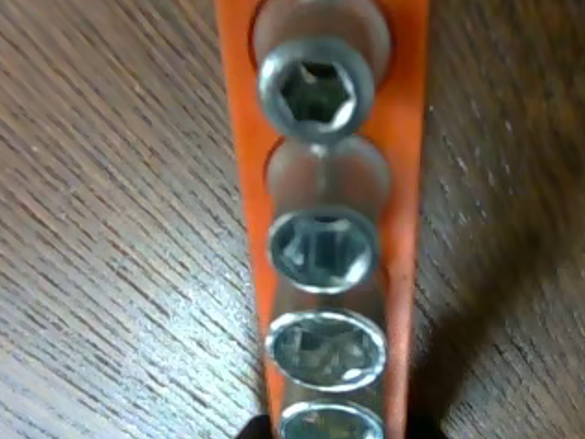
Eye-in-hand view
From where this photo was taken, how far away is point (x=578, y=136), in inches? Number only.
2.4
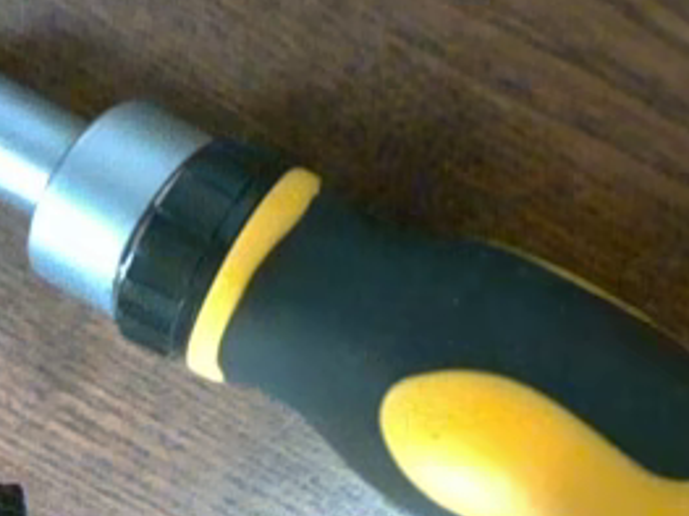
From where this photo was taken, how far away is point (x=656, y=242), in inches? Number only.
4.0
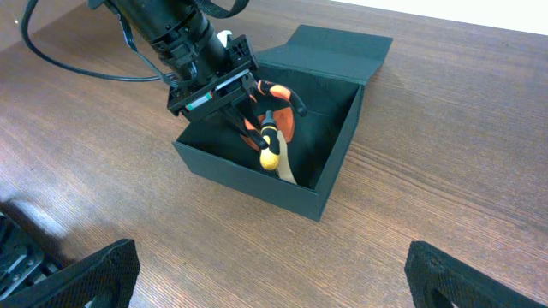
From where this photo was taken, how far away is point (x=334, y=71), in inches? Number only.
16.3
